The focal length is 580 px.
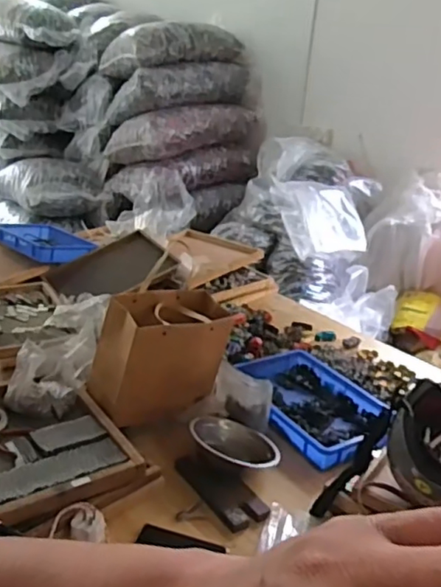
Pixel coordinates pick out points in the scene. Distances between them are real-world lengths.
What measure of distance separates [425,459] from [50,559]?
878 mm

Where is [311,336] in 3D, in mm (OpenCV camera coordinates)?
(271, 130, 1770)

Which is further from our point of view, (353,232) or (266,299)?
(353,232)

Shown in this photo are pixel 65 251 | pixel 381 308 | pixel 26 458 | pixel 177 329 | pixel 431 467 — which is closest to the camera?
pixel 431 467

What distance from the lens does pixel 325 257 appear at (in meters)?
2.818

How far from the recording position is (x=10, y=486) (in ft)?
3.224

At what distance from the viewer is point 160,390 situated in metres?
1.244

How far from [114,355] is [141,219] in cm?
122.2

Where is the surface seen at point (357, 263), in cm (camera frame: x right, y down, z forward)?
(66.6, -14.6, 290.4)

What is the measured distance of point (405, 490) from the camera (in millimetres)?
1022

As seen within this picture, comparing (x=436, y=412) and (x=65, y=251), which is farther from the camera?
(x=65, y=251)

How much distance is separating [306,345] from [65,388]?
74.8cm

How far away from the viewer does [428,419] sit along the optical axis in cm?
111.1

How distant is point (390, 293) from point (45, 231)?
1.566 meters

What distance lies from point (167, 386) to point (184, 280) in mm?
699

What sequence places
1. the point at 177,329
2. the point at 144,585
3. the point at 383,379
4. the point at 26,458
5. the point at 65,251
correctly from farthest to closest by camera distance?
the point at 65,251, the point at 383,379, the point at 177,329, the point at 26,458, the point at 144,585

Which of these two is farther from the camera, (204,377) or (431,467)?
(204,377)

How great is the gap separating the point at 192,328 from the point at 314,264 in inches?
66.55

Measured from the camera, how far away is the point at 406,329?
9.153 feet

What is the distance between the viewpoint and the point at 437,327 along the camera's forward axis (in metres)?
2.767

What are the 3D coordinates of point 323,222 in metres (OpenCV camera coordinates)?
(0.482, -0.336, 2.788)

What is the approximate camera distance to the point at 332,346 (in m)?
1.721

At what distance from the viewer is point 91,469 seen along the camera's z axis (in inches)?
40.99
